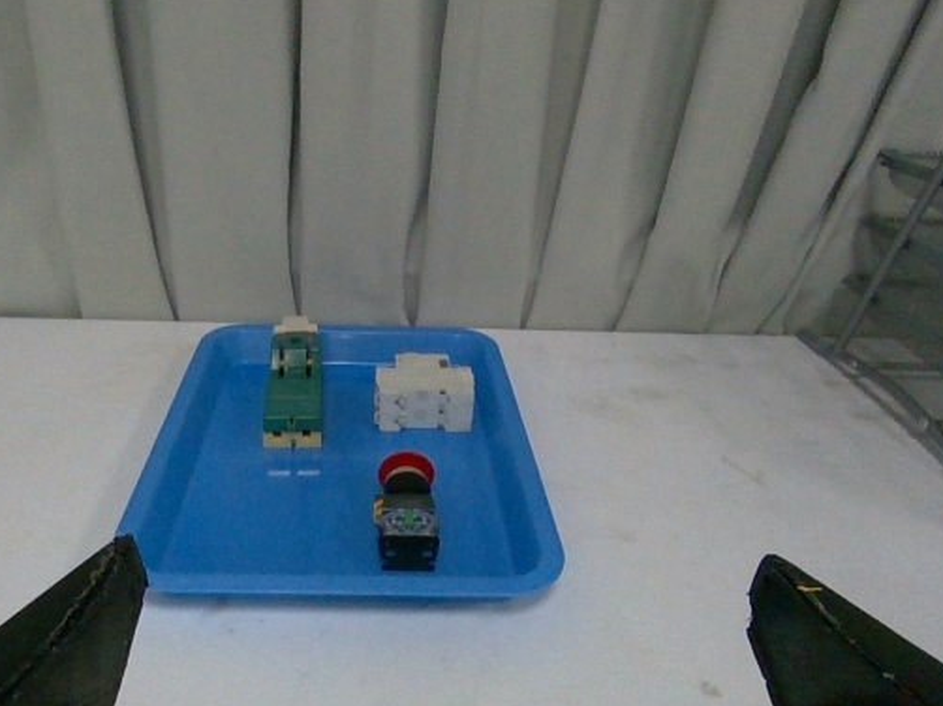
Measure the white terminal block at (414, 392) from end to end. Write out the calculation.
True span ≈ 7.6 cm
Opposite edges: (376, 392), (474, 392)
Span in pixels = 474 - 376 = 98 px
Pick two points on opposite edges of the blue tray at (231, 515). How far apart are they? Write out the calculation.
True span ≈ 26.1 cm
Opposite edges: (148, 458), (535, 465)
Span in pixels = √((535 - 148)² + (465 - 458)²) = 387 px
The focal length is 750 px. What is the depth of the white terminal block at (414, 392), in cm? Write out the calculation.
Depth = focal length × true span / span in pixels = 750 × 7.6 / 98 = 58.2 cm
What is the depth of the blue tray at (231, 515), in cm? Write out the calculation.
Depth = focal length × true span / span in pixels = 750 × 26.1 / 387 = 50.6 cm
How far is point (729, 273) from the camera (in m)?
0.71
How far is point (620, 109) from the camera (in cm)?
62.2
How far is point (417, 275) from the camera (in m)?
0.72
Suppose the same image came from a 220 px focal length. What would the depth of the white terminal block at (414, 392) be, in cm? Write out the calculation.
Depth = focal length × true span / span in pixels = 220 × 7.6 / 98 = 17.1 cm
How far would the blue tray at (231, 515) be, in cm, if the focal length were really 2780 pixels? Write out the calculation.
Depth = focal length × true span / span in pixels = 2780 × 26.1 / 387 = 187.5 cm
